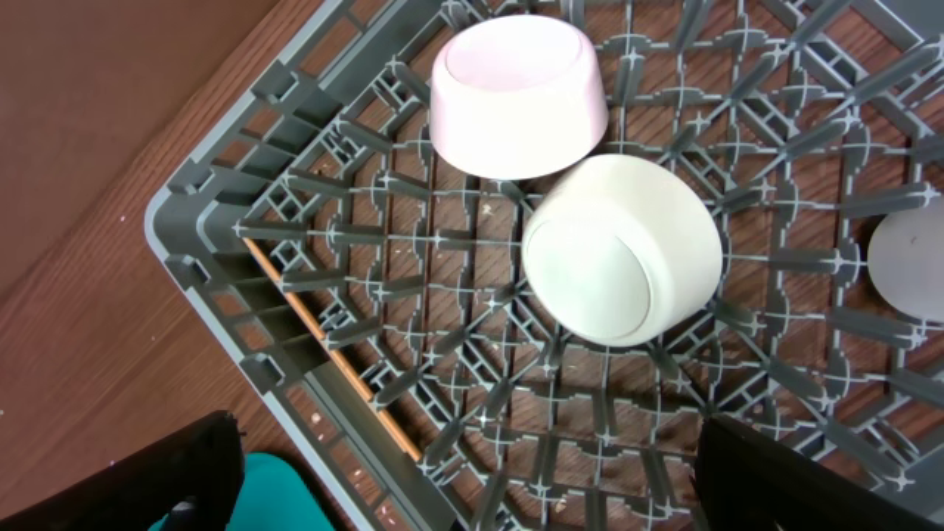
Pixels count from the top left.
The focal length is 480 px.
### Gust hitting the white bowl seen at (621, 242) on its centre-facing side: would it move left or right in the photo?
right

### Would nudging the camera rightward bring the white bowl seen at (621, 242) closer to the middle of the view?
yes

